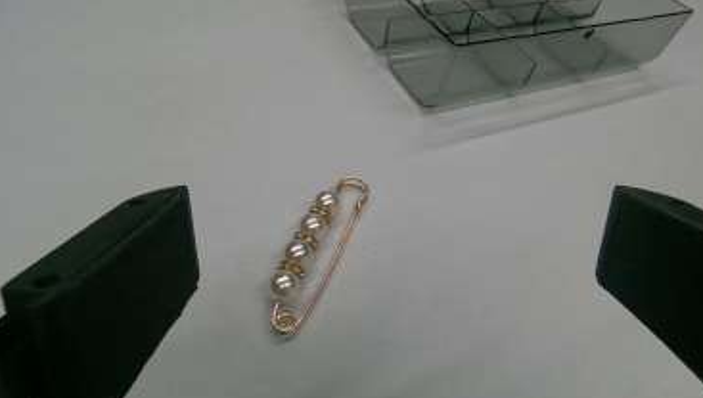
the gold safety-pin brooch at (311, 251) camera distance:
15.7 centimetres
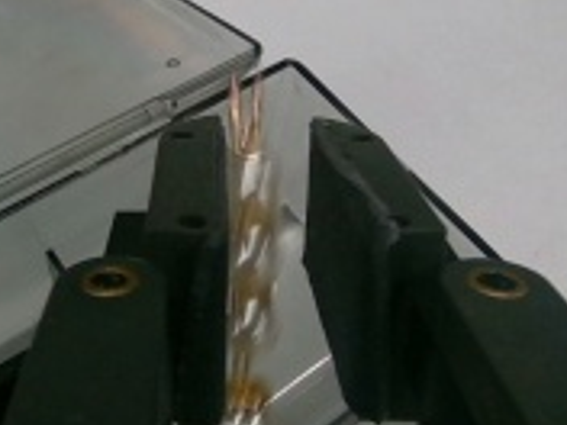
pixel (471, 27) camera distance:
22.5 centimetres
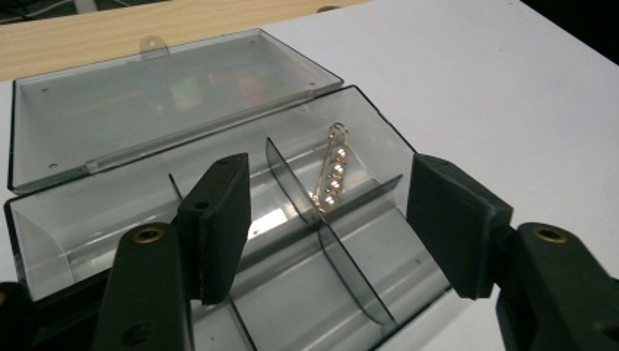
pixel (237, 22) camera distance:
32.2 centimetres
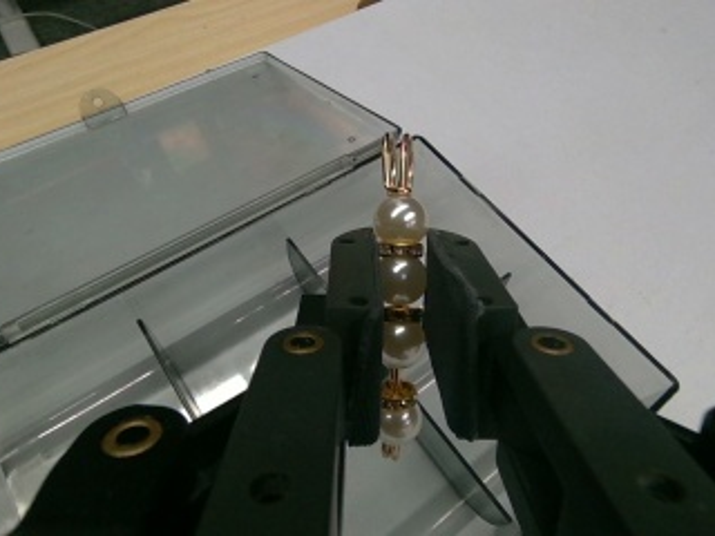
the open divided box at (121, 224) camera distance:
18.6 centimetres
